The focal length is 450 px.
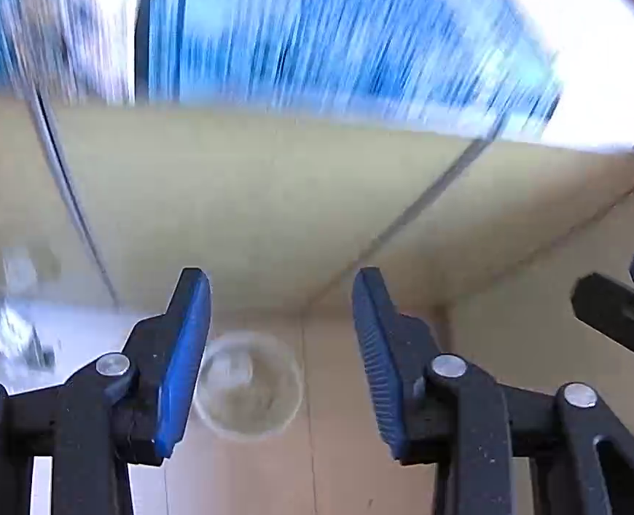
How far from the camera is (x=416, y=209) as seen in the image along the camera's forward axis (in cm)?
47.0

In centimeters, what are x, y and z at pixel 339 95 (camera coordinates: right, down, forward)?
(1.4, -9.1, 24.0)

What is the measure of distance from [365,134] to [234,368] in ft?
1.79

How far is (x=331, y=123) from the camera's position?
309 millimetres

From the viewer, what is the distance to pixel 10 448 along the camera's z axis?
61 millimetres

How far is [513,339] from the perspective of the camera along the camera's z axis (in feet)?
2.47

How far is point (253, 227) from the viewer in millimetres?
473

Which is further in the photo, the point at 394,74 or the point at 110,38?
the point at 394,74

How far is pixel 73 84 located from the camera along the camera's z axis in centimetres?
20.6

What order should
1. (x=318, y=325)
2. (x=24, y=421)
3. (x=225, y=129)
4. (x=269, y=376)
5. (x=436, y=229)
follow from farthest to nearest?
(x=318, y=325), (x=269, y=376), (x=436, y=229), (x=225, y=129), (x=24, y=421)

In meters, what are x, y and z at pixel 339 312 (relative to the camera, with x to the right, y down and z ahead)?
(0.048, 0.114, 0.925)

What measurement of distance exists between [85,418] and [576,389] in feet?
0.29

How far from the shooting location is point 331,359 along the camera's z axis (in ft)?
2.99

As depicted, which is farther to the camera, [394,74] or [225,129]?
[225,129]

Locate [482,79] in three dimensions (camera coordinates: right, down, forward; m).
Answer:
(0.102, -0.104, 0.243)

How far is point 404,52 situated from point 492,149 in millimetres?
183

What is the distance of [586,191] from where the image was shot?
1.584 ft

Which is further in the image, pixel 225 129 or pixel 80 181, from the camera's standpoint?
pixel 80 181

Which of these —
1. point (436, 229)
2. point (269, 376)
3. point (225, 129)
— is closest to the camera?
point (225, 129)

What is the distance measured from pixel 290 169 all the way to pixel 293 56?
155 mm

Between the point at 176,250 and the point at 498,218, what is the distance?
0.40 m

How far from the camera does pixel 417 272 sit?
0.71 metres

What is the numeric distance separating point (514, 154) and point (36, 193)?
17.61 inches
